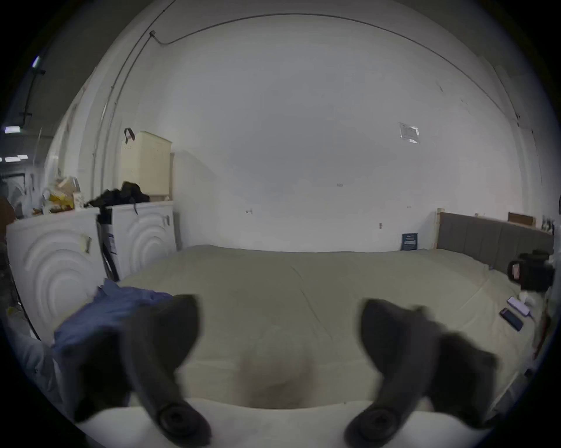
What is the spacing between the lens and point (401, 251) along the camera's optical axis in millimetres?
1026

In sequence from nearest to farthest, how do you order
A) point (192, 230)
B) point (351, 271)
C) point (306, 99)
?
point (351, 271), point (306, 99), point (192, 230)

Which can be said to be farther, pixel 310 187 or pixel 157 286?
pixel 310 187

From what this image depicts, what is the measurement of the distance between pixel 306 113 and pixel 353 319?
4.122ft

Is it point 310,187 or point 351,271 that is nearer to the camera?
point 351,271

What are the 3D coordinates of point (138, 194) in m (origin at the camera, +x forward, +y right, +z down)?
(0.737, -0.850, -0.182)

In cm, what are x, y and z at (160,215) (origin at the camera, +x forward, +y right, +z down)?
(93.9, -82.0, -6.7)

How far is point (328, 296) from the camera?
0.54 m

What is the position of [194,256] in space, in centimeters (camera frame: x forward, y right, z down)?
(92.1, -53.3, 19.4)

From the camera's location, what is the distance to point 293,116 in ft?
3.40

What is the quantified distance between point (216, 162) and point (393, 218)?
1.40m

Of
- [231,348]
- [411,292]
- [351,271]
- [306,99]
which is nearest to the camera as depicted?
[231,348]

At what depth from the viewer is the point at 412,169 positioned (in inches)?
39.29

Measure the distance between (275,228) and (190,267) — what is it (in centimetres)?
62.0

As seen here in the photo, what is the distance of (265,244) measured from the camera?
118.9 cm

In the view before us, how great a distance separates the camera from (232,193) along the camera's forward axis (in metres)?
1.16

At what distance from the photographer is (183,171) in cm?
117.3

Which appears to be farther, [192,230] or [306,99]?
[192,230]

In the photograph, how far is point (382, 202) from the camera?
3.498 feet

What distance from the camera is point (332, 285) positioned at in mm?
618

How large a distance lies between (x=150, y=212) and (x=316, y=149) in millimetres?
1181

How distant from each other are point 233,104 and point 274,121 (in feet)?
1.28

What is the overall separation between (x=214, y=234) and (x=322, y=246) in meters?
0.81
